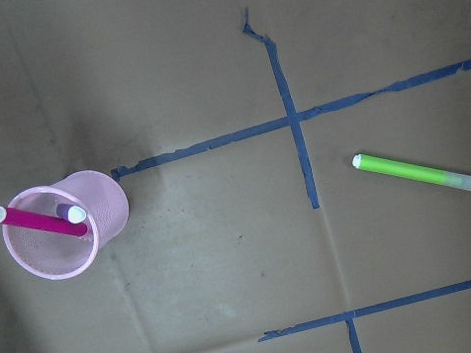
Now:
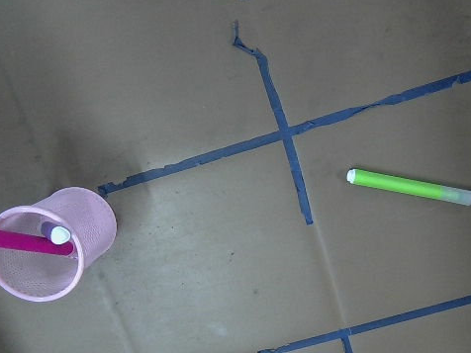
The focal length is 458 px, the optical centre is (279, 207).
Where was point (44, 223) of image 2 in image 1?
[59, 205]
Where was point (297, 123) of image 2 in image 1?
[304, 109]
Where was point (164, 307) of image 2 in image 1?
[174, 288]
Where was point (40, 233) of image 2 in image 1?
[55, 214]
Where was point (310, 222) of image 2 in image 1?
[316, 207]
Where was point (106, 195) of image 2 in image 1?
[119, 178]
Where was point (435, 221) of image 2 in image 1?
[439, 206]
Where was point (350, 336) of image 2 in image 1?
[354, 319]
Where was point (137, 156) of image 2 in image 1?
[148, 141]
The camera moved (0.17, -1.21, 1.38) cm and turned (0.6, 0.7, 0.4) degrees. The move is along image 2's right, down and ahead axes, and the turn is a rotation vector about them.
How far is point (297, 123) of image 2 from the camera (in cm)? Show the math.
In image 1: (304, 109)
Lens distortion: small
With the camera's turn undone = (304, 109) rotated by (-0.6, -0.7, -0.4) degrees = (298, 114)
Disparity in y = 114 - 123 = -9 px, too small to triangulate
Depth by eye ≈ 46.9 cm
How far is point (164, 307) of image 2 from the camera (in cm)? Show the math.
In image 1: (174, 288)
Lens distortion: small
With the camera's turn undone = (174, 288) rotated by (-0.6, -0.7, -0.4) degrees = (168, 294)
Disparity in y = 294 - 307 = -13 px
Pixels from centre = 294 - 207 = 87 px
Depth = (focal length × move down - pixels from centre × move ahead) / disparity = (458 × (-1.21) - 87 × 1.38) / (-13) = (-554.18 - 120.06) / (-13) = -674.24 / (-13) = 51.9 cm
